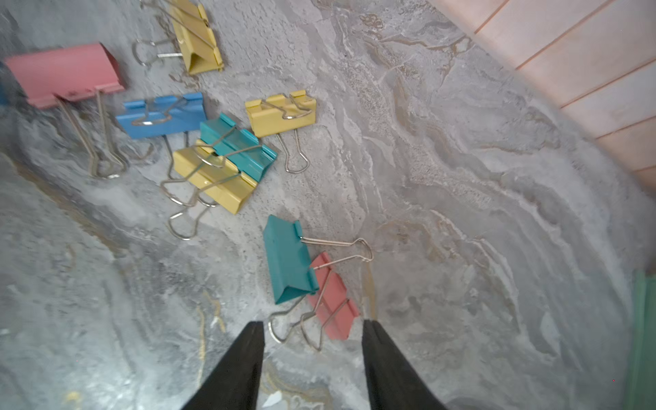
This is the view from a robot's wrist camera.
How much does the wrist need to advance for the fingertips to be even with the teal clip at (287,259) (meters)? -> 0.05 m in the pointing direction.
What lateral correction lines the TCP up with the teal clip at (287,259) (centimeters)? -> About 2 cm to the left.
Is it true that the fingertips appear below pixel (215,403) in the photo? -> No.
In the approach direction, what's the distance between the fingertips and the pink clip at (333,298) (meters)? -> 0.06 m forward.
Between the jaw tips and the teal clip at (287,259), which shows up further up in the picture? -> In the picture, the teal clip at (287,259) appears further up.
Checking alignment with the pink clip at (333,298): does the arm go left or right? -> I'd say right.
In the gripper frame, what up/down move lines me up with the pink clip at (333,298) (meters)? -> It's 0.05 m down.
